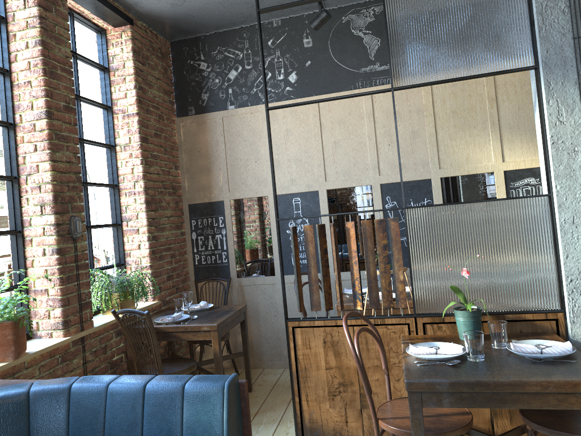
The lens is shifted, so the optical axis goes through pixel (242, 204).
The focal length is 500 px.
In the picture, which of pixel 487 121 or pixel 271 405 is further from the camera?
pixel 487 121

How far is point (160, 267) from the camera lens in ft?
14.4

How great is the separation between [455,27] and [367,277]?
4.74 feet

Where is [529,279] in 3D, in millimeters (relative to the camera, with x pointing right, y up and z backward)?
(1493, -388, -2609)

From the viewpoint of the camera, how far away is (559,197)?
2511 mm

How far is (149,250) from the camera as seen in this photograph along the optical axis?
14.0ft

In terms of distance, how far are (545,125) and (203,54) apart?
10.8ft

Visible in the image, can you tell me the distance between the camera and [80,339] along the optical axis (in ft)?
10.5

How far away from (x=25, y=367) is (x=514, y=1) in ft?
10.7

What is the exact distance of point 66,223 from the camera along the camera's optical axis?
320cm

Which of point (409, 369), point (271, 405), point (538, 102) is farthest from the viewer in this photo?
point (271, 405)

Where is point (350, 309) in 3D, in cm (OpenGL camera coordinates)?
(83, -80, -382)

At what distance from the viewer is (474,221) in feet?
8.81

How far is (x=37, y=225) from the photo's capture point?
3138 millimetres

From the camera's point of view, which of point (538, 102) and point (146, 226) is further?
point (146, 226)

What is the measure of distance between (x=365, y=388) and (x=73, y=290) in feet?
6.21

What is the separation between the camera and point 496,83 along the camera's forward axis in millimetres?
4230

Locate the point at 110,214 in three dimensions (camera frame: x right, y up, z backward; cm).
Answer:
(-113, -8, -425)

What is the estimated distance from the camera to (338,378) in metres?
2.86

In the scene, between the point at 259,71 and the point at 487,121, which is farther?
the point at 259,71

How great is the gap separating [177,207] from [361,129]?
6.20ft

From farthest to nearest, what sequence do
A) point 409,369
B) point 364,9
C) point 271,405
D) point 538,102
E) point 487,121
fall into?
point 364,9, point 487,121, point 271,405, point 538,102, point 409,369

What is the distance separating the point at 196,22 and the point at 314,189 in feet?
6.30
